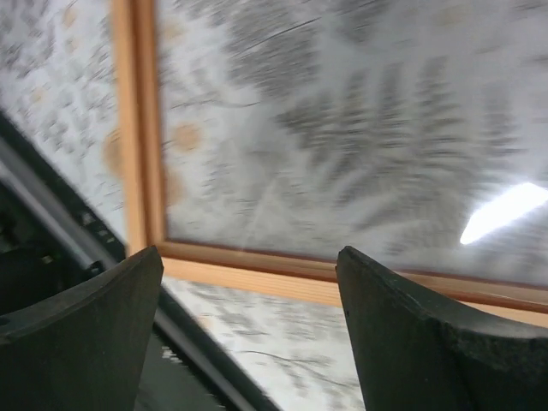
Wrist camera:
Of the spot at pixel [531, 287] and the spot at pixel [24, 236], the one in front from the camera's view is the spot at pixel [531, 287].
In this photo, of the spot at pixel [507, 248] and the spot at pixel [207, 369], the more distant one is the spot at pixel [207, 369].
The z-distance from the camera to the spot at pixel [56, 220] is 12.0 inches.
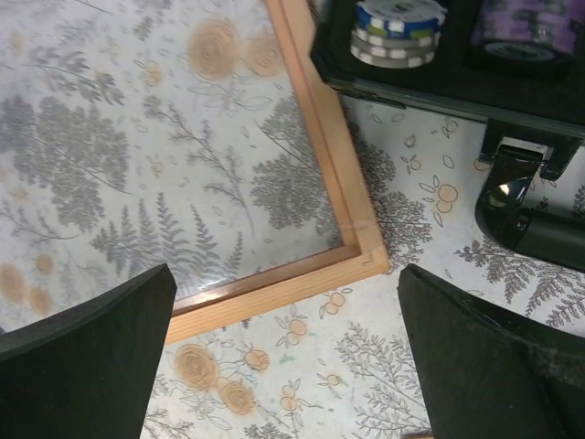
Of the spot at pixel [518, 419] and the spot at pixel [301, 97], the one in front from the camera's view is the spot at pixel [518, 419].
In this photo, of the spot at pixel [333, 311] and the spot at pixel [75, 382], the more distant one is the spot at pixel [333, 311].
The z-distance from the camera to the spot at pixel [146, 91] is 11.4 inches.
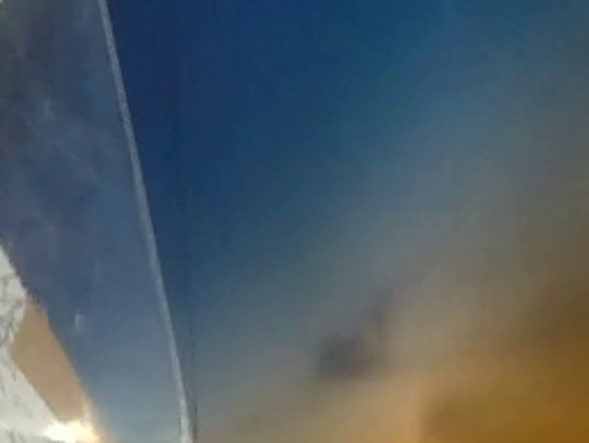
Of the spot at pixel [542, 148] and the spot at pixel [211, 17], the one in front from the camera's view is the spot at pixel [542, 148].
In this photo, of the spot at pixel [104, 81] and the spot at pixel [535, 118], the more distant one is the spot at pixel [104, 81].
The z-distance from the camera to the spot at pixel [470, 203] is 6.1 inches.
